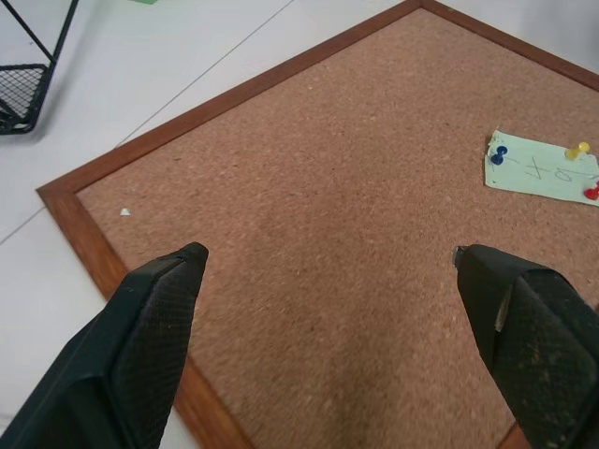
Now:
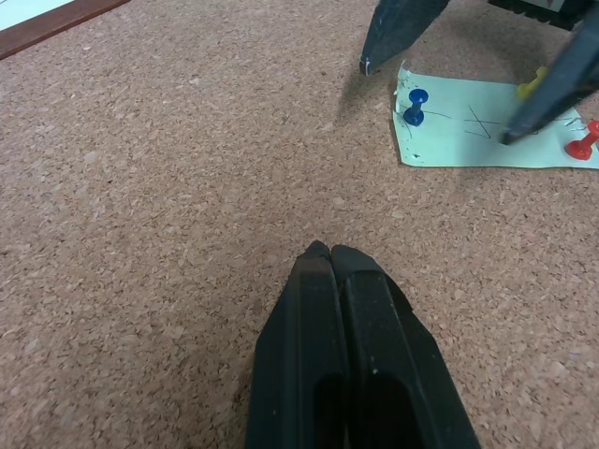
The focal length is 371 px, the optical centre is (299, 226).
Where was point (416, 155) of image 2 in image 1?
[493, 181]
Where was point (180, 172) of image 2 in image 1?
[368, 170]
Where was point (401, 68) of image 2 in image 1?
[496, 130]
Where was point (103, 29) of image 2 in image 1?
[317, 75]
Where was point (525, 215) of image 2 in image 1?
[547, 223]
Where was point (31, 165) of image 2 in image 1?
[294, 154]
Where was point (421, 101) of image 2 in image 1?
[503, 153]
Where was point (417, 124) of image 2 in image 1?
[498, 164]
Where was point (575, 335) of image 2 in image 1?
hidden
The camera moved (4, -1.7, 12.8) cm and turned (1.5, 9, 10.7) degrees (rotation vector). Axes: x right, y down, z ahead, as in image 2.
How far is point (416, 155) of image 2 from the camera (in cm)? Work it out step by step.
In image 1: (493, 181)
Lens distortion: small
Without the rotation = (493, 181) rotated by (-1.5, -9, -10.7) degrees = (414, 166)
Parallax in y = 166 - 155 = 11 px
Pixels from centre = 166 - 226 = -60 px
Depth = (focal length * move down - pixels from centre * move ahead) / parallax = (371 * (-1.7) - (-60) * 12.8) / 11 = (-630.7 - (-768)) / 11 = 137.3 / 11 = 12.5 cm
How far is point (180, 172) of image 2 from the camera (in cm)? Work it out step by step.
In image 1: (368, 170)
Lens distortion: small
Without the rotation = (368, 170) rotated by (-1.5, -9, -10.7) degrees = (299, 174)
Parallax in x = 299 - 180 = 119 px
Pixels from centre = 299 - 299 = 0 px
Depth = (focal length * move right - pixels from centre * move ahead) / parallax = (371 * 4 - 0 * 12.8) / 119 = (1484 - 0) / 119 = 1484 / 119 = 12.5 cm
